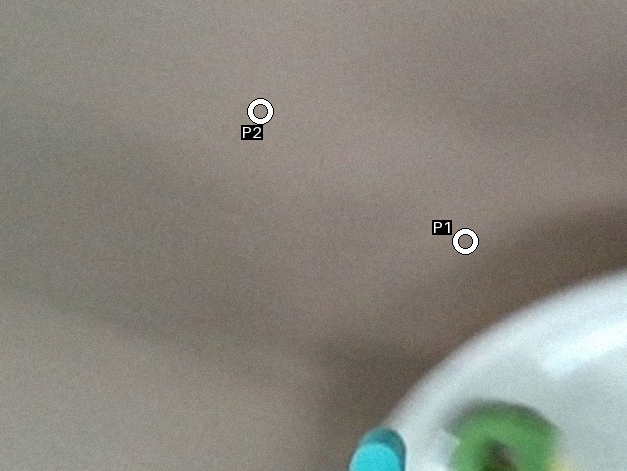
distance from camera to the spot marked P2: 8.2 inches
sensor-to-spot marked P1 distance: 8.2 inches
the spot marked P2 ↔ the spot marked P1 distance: 2.2 inches
